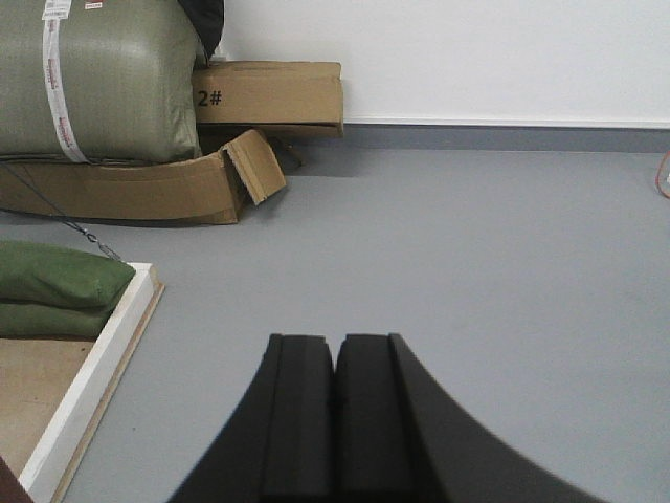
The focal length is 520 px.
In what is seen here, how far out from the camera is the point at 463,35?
1849mm

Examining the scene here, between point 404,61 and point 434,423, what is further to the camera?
point 404,61

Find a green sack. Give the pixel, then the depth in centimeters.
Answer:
(94, 79), 145.1 centimeters

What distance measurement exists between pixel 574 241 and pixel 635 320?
338 mm

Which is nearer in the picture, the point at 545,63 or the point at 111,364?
the point at 111,364

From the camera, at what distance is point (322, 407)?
10.2cm

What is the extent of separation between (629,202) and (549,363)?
2.781ft

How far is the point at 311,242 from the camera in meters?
1.644

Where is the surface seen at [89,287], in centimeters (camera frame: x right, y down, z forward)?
(-58.0, 12.6, 123.4)

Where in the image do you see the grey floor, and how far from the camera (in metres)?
(471,241), 1.636 metres

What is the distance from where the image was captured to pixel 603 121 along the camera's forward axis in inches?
79.23

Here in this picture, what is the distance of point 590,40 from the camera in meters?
1.828

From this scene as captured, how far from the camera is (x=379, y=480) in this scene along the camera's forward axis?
0.087m

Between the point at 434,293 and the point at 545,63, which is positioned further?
the point at 545,63

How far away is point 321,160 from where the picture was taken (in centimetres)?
206.6

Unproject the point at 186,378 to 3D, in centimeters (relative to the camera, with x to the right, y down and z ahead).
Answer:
(-34.8, 34.0, 122.7)

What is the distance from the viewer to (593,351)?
128.0cm

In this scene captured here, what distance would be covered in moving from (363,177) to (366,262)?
0.500 meters

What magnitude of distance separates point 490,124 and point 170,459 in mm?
1625
